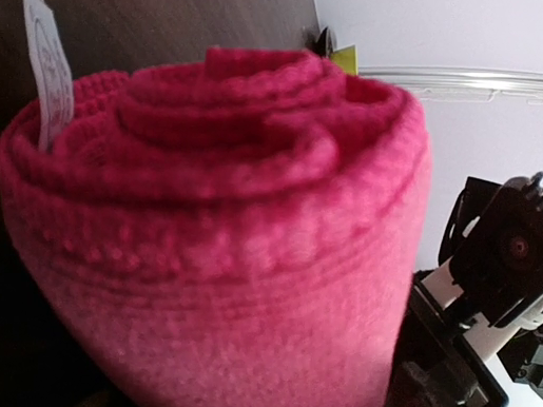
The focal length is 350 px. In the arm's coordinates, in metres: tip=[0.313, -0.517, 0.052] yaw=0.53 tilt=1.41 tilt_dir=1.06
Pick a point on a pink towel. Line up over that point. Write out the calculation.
Pink towel: pixel (216, 226)
Where the gripper would land: (156, 365)
Gap right in the image ~ -0.061 m (measured parallel to the ground, though from here the point appears right of the landing spot)
Gap up in the image ~ 0.045 m
Image right, in the arm's axes = (cos(yaw), sin(yaw)) = (cos(0.53), sin(0.53)) = (0.863, 0.506)
Image up, in the arm's axes = (-sin(yaw), cos(yaw)) = (-0.506, 0.863)
Move = gap right * image right + gap up * image up = -0.061 * (0.863, 0.506) + 0.045 * (-0.506, 0.863) = (-0.075, 0.008) m
New position = tip + move = (0.313, -0.517) + (-0.075, 0.008) = (0.238, -0.509) m
Distance to move = sqrt((-0.075)**2 + 0.008**2) = 0.075 m
Lined up before the move (within 0.02 m)? 0.075 >= 0.02, so no
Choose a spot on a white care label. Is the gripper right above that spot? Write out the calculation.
White care label: pixel (53, 75)
Where the gripper would land: (156, 365)
Gap right in the image ~ -0.052 m
Gap up in the image ~ 0.073 m
Image right, in the arm's axes = (cos(yaw), sin(yaw)) = (cos(0.53), sin(0.53)) = (0.863, 0.506)
Image up, in the arm's axes = (-sin(yaw), cos(yaw)) = (-0.506, 0.863)
Move = gap right * image right + gap up * image up = -0.052 * (0.863, 0.506) + 0.073 * (-0.506, 0.863) = (-0.082, 0.037) m
New position = tip + move = (0.313, -0.517) + (-0.082, 0.037) = (0.231, -0.480) m
Distance to move = sqrt((-0.082)**2 + 0.037**2) = 0.090 m
Lined up (within 0.02 m)? 0.090 >= 0.02, so no
